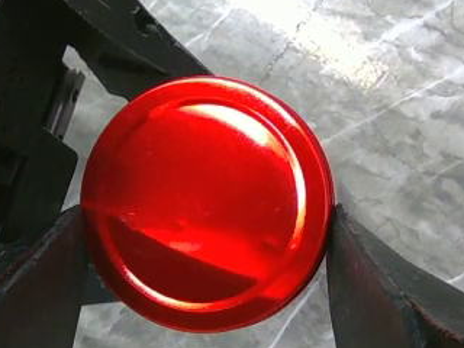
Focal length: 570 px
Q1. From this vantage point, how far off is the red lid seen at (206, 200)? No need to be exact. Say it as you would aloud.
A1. fourteen centimetres

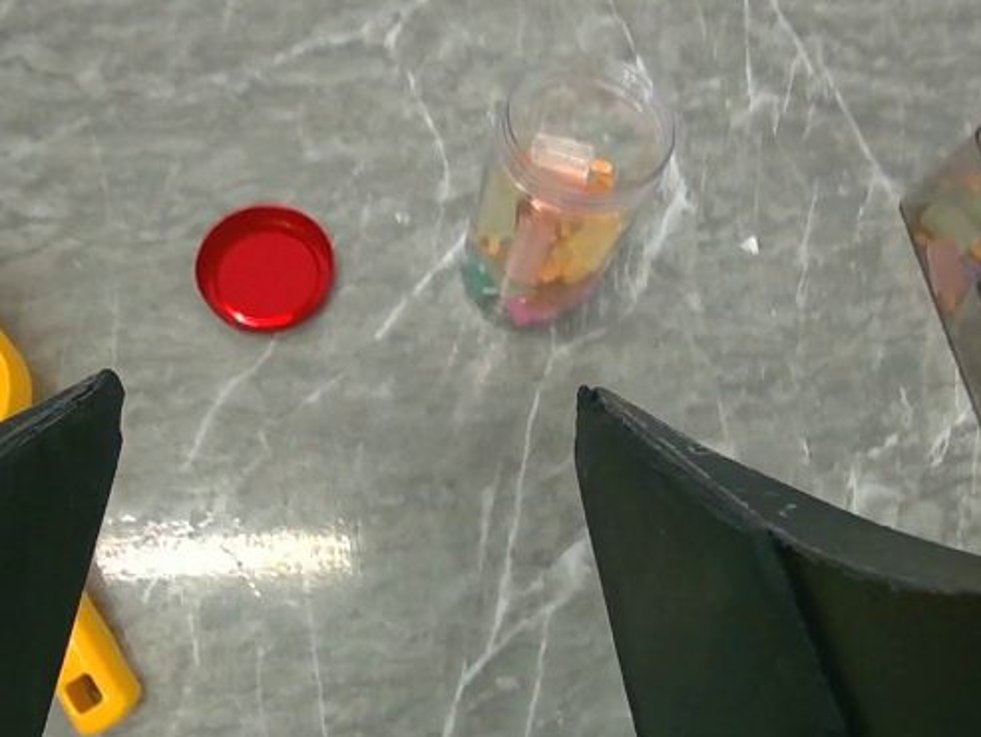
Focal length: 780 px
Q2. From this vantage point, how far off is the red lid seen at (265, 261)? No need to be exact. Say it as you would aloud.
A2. thirty-eight centimetres

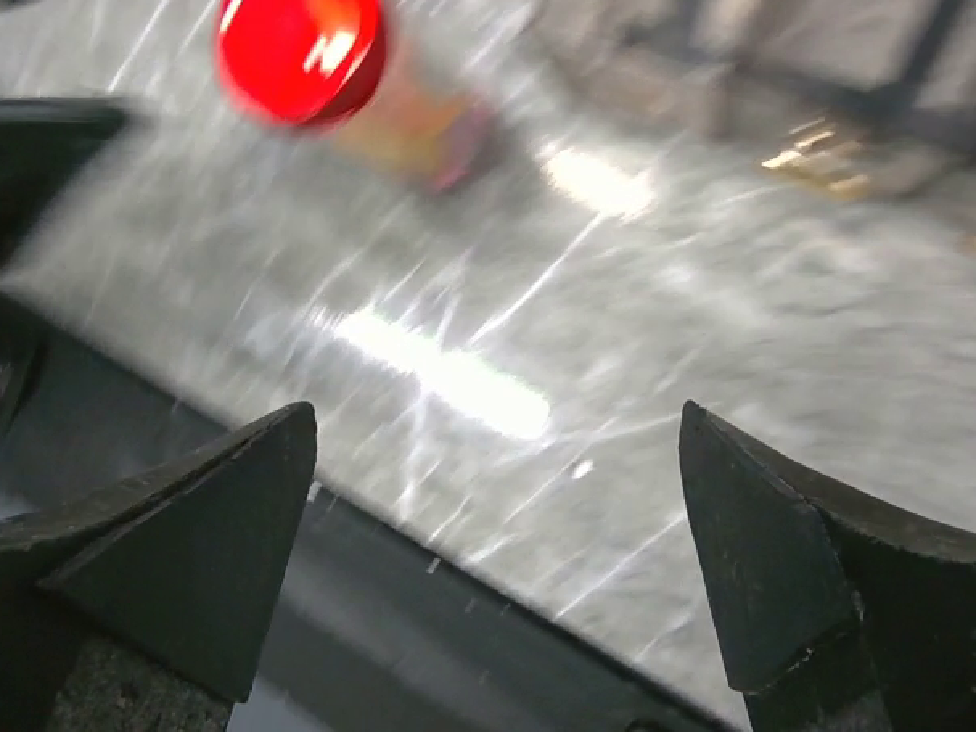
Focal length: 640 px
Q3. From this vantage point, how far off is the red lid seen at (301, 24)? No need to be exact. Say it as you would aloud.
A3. twenty centimetres

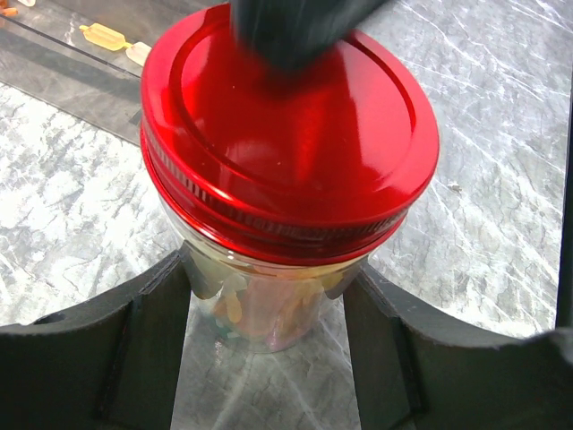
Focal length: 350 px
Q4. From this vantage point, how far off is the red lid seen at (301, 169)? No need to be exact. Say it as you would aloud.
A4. six centimetres

